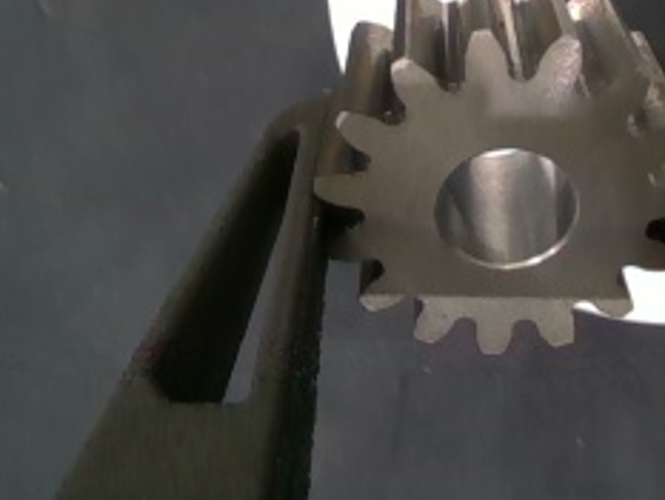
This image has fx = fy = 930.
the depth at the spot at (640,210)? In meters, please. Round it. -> Roughly 0.10 meters.
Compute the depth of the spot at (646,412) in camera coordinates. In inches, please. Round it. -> Roughly 8 inches.
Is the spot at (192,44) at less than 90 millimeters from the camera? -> No.
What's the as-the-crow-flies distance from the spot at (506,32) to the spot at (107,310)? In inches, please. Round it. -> Roughly 5 inches.
